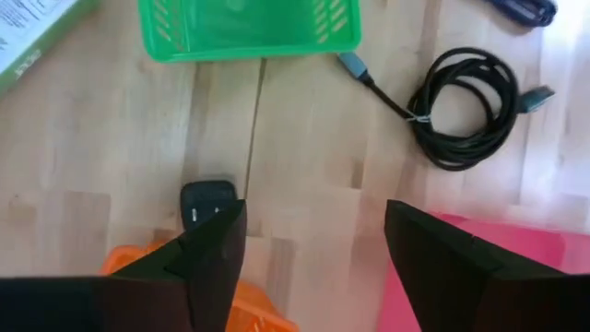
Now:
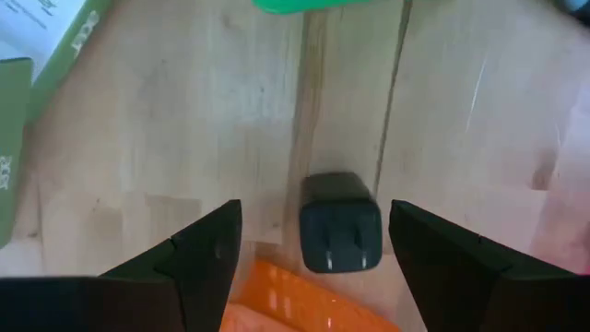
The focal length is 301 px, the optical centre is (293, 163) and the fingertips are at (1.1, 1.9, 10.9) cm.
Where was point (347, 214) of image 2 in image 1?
[212, 190]
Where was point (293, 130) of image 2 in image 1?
[186, 142]
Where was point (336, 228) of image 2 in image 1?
[205, 200]
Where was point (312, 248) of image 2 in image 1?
[186, 215]
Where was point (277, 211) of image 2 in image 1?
[173, 204]
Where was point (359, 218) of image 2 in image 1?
[220, 193]
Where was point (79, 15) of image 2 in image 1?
[26, 50]
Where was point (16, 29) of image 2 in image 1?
out of view
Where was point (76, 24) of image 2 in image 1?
[23, 56]
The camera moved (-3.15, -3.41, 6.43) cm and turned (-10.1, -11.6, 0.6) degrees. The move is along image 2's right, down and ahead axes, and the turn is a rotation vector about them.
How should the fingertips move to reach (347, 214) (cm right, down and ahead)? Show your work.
Match in image 1: (212, 190)
Lens distortion: small
With the camera's turn undone = (212, 190) rotated by (10.1, 11.6, -0.6) degrees = (275, 137)
Shift in y = 137 - 214 = -77 px
Pixels from centre = 137 - 163 = -26 px
Depth = (focal length * move down - pixels from centre * move ahead) / shift = (301 * (-3.41) - (-26) * 6.43) / (-77) = (-1026.41 - (-167.18)) / (-77) = -859.23 / (-77) = 11.2 cm
Right of the camera = (x - centre x) * depth / focal length = (347 - 293) * 11.2 / 301 = 2.0 cm
Down from the camera = (y - centre y) * depth / focal length = (214 - 163) * 11.2 / 301 = 1.9 cm
Offset = (right, down, depth) - fingertips = (2.0, 1.9, 11.2) - (1.1, 1.9, 10.9) = (0.9, 0.0, 0.3) cm
Would the fingertips close on that exact spot? yes
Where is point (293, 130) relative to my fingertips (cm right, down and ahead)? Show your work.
Match in image 1: (186, 142)
Lens distortion: small
With the camera's turn undone = (186, 142) rotated by (10.1, 11.6, -0.6) degrees = (249, 91)
Shift in x = 249 - 293 = -44 px
Pixels from centre = 249 - 293 = -44 px
Depth = (focal length * move right - pixels from centre * move ahead) / shift = (301 * (-3.15) - (-44) * 6.43) / (-44) = (-948.15 - (-282.92)) / (-44) = -665.23 / (-44) = 15.1 cm
Right of the camera = (x - centre x) * depth / focal length = (293 - 293) * 15.1 / 301 = 0.0 cm
Down from the camera = (y - centre y) * depth / focal length = (130 - 163) * 15.1 / 301 = -1.7 cm
Offset = (right, down, depth) - fingertips = (0.0, -1.7, 15.1) - (1.1, 1.9, 10.9) = (-1.1, -3.6, 4.2) cm
Would the fingertips close on that exact spot? no
